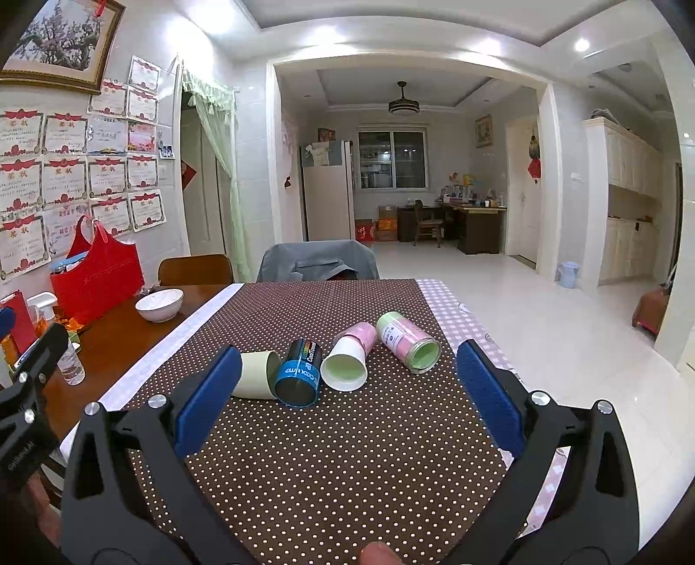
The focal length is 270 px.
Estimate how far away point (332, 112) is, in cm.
468.0
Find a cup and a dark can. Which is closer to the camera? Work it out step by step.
Cup: pixel (343, 369), depth ≈ 41.7 cm
Dark can: pixel (298, 381), depth ≈ 36.8 cm
Depths: 36.8 < 41.7
Answer: dark can
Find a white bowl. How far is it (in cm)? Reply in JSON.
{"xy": [150, 310], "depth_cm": 61.8}
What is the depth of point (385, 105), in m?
4.52
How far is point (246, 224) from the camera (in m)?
2.56
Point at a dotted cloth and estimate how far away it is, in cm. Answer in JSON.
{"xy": [396, 462], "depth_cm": 27.1}
